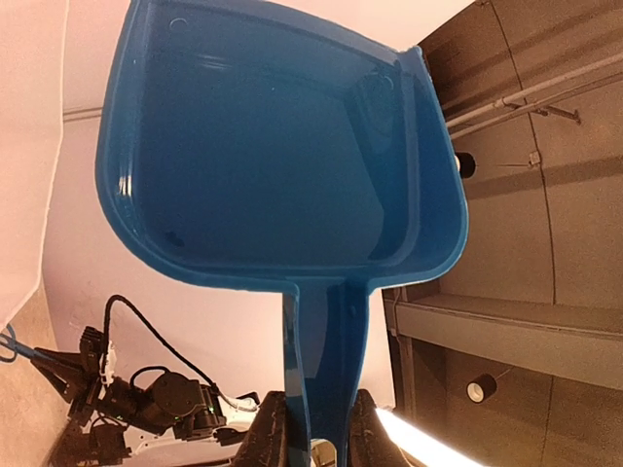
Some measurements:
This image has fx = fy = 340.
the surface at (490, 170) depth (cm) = 251
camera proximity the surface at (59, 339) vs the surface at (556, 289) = surface at (59, 339)
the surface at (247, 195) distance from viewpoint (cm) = 11
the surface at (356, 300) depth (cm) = 9
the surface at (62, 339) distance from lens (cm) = 67
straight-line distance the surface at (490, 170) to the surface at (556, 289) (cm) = 108
